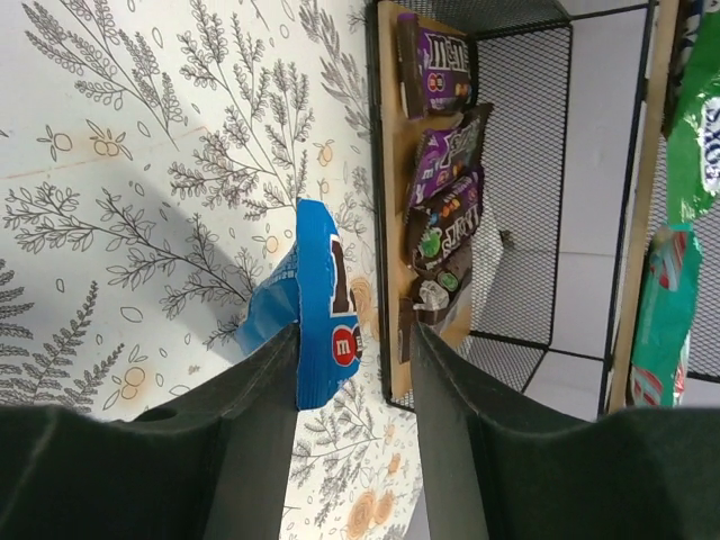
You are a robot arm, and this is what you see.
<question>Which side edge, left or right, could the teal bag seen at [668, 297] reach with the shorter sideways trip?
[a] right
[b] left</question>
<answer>[a]</answer>
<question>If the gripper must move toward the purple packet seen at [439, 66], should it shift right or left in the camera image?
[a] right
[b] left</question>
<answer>[a]</answer>
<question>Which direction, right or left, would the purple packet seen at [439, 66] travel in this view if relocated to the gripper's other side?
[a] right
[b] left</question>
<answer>[b]</answer>
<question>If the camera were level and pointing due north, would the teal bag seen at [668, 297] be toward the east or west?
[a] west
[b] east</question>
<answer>[b]</answer>
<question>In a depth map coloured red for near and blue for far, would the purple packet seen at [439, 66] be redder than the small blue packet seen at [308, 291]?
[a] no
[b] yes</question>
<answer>[a]</answer>
